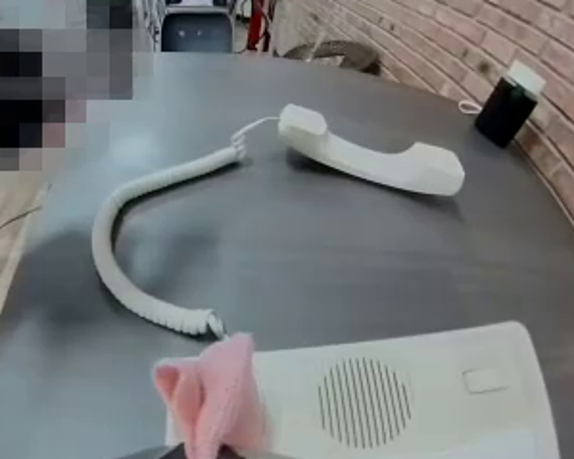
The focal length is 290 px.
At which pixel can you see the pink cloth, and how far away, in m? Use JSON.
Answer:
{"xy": [210, 415], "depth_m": 0.087}

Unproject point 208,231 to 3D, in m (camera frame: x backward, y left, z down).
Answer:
(-0.228, 0.062, 0.000)

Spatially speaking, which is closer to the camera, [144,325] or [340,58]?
[144,325]

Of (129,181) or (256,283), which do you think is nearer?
(256,283)

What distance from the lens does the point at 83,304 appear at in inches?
6.23

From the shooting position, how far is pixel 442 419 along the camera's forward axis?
4.79 inches

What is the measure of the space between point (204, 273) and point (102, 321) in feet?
0.262

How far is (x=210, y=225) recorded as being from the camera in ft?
0.763

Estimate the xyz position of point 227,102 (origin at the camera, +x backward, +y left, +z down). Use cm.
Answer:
(-38.5, 7.3, -17.3)

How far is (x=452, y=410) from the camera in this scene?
0.410 feet

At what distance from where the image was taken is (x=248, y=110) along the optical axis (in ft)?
1.248

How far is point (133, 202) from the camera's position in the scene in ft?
0.755

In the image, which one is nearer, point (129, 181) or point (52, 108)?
point (52, 108)

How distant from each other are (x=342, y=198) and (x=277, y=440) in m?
0.232

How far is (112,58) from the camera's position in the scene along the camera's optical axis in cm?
12.8

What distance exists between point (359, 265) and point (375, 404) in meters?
0.131

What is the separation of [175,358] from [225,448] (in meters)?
0.086

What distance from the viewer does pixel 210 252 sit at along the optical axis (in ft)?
0.703
